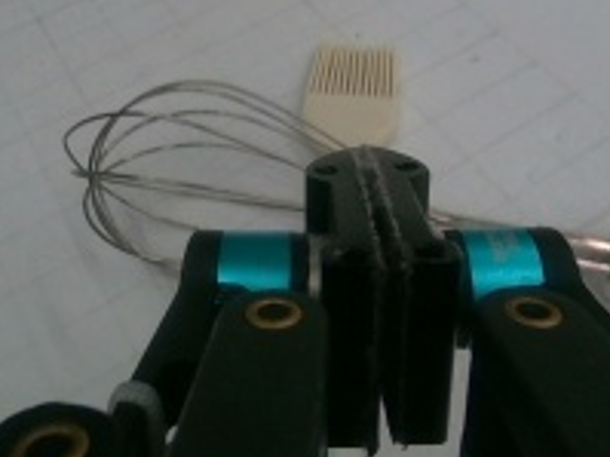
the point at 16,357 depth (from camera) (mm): 189
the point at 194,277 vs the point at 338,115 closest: point at 194,277
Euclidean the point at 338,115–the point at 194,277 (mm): 144
